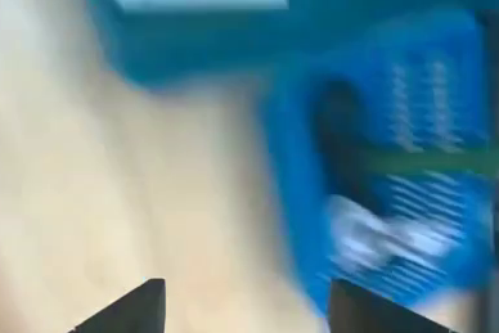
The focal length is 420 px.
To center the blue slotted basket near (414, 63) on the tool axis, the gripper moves 9.7 cm right and 5.8 cm up.
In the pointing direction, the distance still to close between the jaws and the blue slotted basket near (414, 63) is 13.7 cm.
